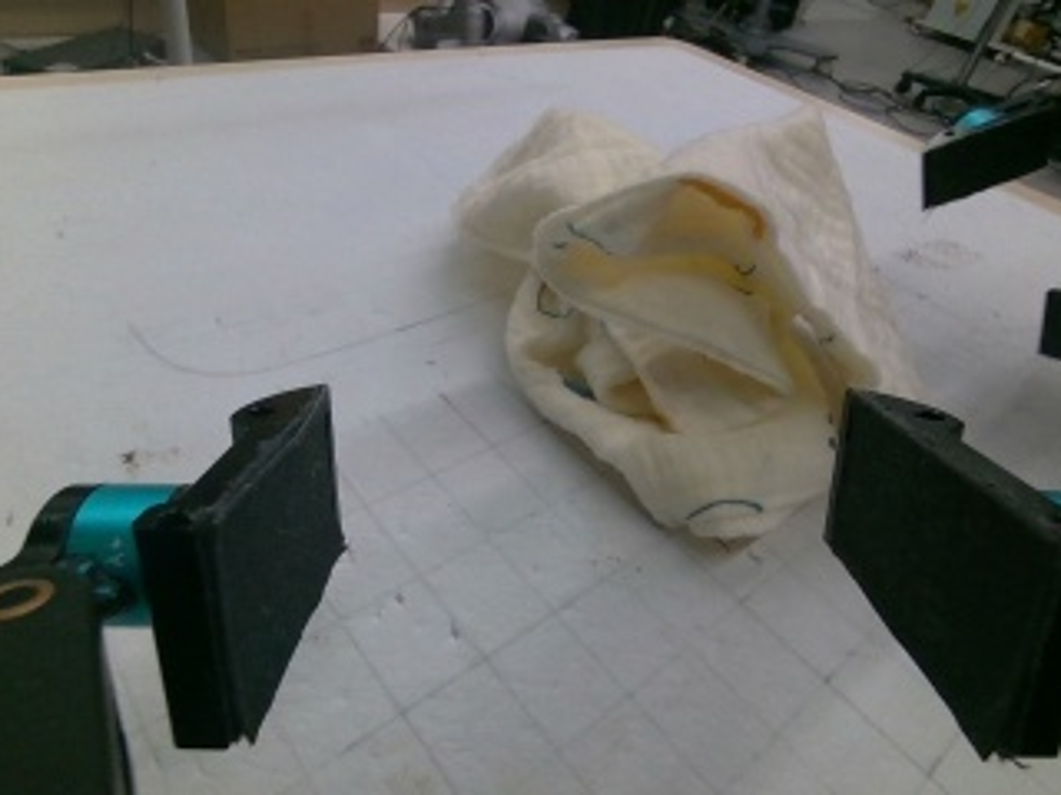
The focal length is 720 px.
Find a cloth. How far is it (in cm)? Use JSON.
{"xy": [701, 322], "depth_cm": 17.7}
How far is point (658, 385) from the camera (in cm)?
18.4
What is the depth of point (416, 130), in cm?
35.5
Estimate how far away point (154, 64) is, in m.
1.96
